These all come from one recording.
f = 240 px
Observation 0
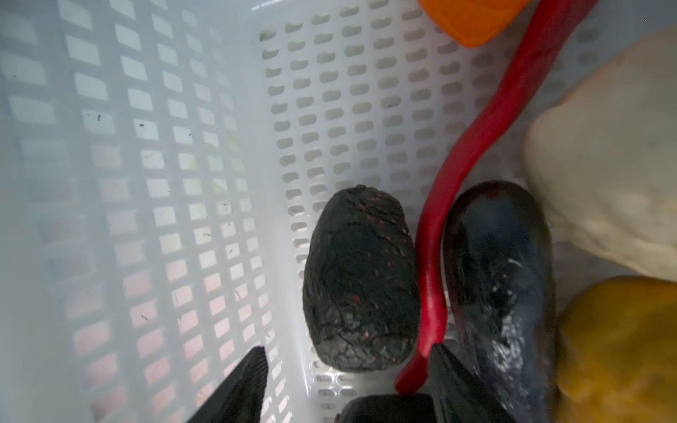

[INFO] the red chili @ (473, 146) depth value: 11cm
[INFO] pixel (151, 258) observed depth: 9cm
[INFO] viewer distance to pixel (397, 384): 14cm
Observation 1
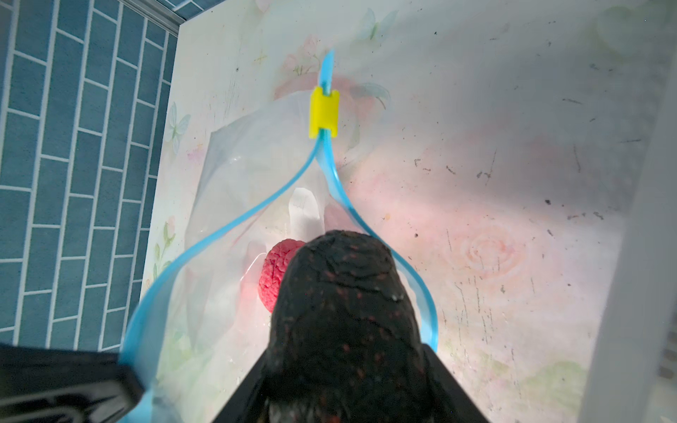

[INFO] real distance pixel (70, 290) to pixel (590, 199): 84cm
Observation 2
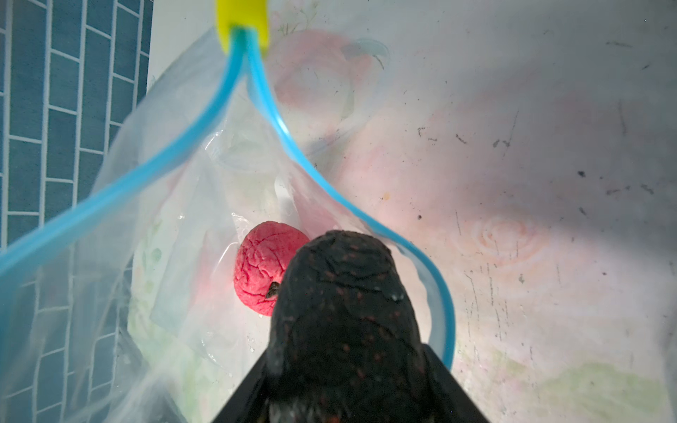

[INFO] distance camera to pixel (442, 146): 18cm
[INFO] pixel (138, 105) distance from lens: 53cm
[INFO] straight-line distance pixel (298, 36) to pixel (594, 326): 33cm
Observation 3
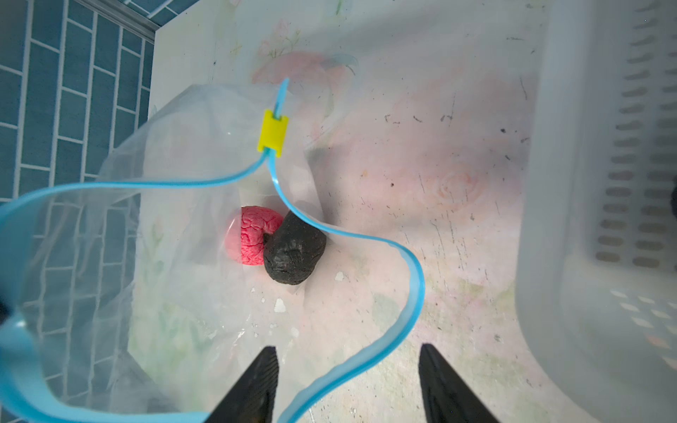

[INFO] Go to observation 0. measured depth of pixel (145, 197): 9cm
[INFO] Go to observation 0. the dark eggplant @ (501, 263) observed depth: 9cm
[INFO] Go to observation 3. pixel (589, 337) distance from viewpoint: 15cm
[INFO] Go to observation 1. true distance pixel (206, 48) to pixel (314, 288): 57cm
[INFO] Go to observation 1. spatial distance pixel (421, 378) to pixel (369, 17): 31cm
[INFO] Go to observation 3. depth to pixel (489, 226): 19cm
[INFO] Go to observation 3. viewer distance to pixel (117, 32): 54cm
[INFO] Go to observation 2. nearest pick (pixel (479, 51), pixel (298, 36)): pixel (479, 51)
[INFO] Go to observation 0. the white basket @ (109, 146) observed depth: 8cm
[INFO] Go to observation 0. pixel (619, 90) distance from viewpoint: 7cm
